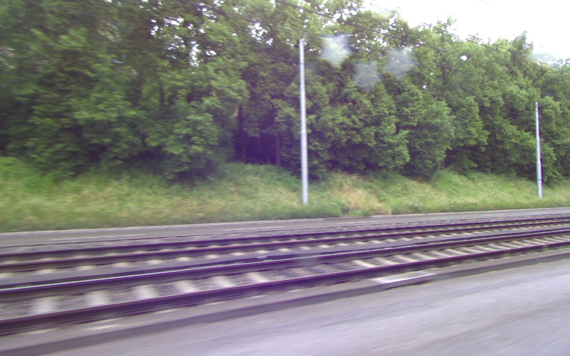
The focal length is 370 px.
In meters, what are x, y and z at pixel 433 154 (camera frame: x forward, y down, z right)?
(32.89, -2.01, 12.96)

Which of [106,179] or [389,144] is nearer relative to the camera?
[106,179]

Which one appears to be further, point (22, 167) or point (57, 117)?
point (57, 117)

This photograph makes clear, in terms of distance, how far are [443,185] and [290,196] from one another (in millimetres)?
17802

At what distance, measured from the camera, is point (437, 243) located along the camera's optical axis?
10016 millimetres

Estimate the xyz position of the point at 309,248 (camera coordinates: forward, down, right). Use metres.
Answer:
(8.94, 1.62, 0.59)

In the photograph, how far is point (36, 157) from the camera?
706 inches

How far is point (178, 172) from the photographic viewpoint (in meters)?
21.8

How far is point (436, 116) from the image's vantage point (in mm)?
32124

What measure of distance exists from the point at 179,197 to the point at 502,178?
121 ft

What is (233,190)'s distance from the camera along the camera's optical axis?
2223 cm

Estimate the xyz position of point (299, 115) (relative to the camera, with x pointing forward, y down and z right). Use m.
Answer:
(25.91, -4.14, 1.03)

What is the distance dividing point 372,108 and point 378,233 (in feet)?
67.5

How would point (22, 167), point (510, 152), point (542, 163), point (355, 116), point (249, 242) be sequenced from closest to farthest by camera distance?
point (249, 242) → point (22, 167) → point (355, 116) → point (510, 152) → point (542, 163)

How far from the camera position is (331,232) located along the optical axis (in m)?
12.7

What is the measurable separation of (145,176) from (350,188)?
579 inches

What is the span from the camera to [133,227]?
16.8 meters

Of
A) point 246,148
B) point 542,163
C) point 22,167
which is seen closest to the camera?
point 22,167

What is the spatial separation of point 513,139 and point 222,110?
35.2m

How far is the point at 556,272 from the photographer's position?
261 inches

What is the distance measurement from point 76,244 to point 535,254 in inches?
410

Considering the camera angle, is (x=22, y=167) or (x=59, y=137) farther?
(x=59, y=137)

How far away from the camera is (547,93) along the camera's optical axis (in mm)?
50256
